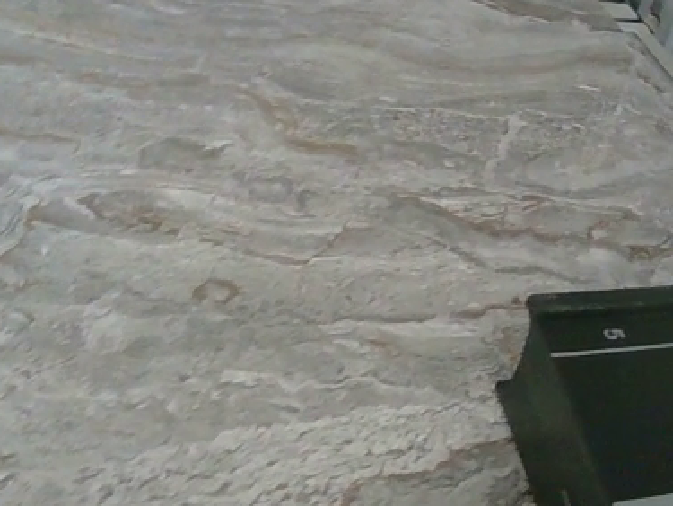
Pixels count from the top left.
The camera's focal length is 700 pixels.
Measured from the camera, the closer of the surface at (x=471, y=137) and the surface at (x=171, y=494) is the surface at (x=171, y=494).
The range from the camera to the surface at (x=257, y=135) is 12 inches.
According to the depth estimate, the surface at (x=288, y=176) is 11 inches from the camera.
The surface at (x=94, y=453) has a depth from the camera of 8 inches.
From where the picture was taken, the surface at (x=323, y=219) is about 11 inches away.
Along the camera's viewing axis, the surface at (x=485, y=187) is 11 inches out.
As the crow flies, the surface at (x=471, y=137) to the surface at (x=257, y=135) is 4 inches.
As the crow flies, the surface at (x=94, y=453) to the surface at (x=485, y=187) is 7 inches.
